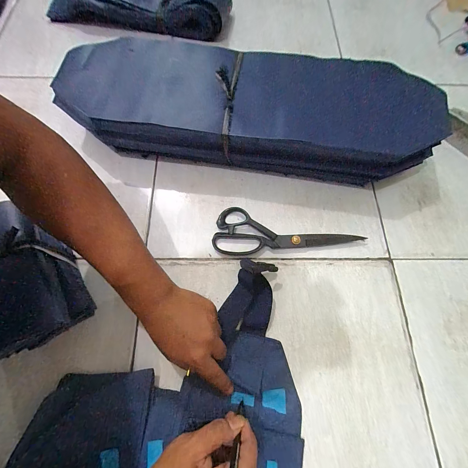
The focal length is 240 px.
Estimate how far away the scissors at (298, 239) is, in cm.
39.4
